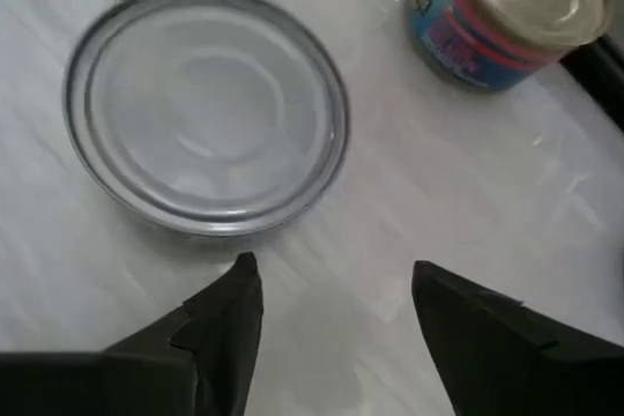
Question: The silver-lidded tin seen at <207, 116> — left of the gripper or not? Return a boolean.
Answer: true

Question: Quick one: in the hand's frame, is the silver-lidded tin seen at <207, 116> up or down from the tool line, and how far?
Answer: up: 4.1 cm

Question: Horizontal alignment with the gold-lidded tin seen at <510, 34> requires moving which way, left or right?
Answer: right

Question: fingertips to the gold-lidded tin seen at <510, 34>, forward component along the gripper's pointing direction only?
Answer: 8.3 cm

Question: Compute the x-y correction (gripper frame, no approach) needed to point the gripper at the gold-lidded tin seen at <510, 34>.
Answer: right: 7.8 cm; up: 7.0 cm

